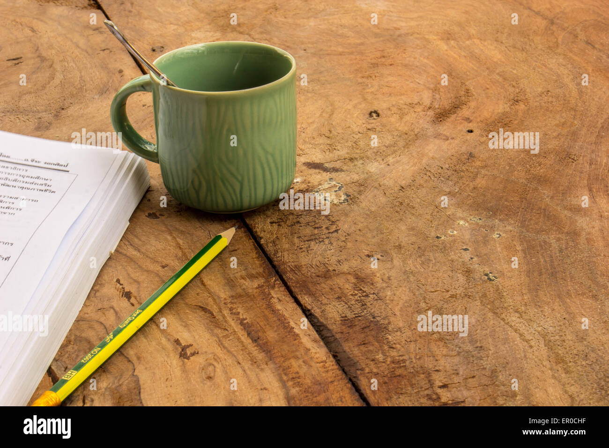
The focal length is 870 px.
Q: Tell me how long the mug rim at (226, 91) is, end to end. Measure in mm. Answer in a sentence.
A: Physically, the mug rim at (226, 91) is about 81 mm in length.
Q: What's the actual width across the yellow and green pencil at (132, 323), in mm? Answer in a sentence.
A: The yellow and green pencil at (132, 323) has a width of 7 mm.
Q: Verify: width of the mug handle at (125, 122) > 50 mm?
A: No.
Q: camera to the mug rim at (226, 91) distance pls
Measure in mm. Answer in a sentence.
A: The camera's distance to the mug rim at (226, 91) comes out to 489 mm.
